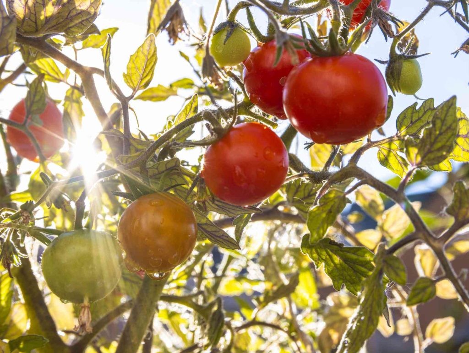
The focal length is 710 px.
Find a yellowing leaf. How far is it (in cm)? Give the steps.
Position in the image: (141, 65)
Edges: (133, 91), (152, 34)
Size in pixels = √((152 − 133)² + (91 − 34)²) = 60 px
True size ≈ 4.0 cm
Distance = focal length × true size ÷ size in pixels = 710 × 4.0 ÷ 60 = 47.3 cm
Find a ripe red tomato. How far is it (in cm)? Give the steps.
Position in the image: (335, 99)
Edges: (283, 102), (386, 95)
Size in pixels = √((386 − 283)² + (102 − 95)²) = 103 px
True size ≈ 5.3 cm
Distance = focal length × true size ÷ size in pixels = 710 × 5.3 ÷ 103 = 36.5 cm
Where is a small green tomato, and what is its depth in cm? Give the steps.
Position in the image: (82, 266)
Edges: (43, 274), (119, 256)
Size in pixels = √((119 − 43)² + (274 − 256)²) = 78 px
True size ≈ 4.6 cm
Distance = focal length × true size ÷ size in pixels = 710 × 4.6 ÷ 78 = 41.9 cm
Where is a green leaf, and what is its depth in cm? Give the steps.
Position in the image: (364, 314)
Edges: (349, 352), (380, 270)
Size in pixels = √((380 − 349)² + (352 − 270)²) = 88 px
True size ≈ 4.2 cm
Distance = focal length × true size ÷ size in pixels = 710 × 4.2 ÷ 88 = 33.9 cm
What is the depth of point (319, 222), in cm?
35.4
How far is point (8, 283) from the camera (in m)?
0.558
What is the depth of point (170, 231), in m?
0.400
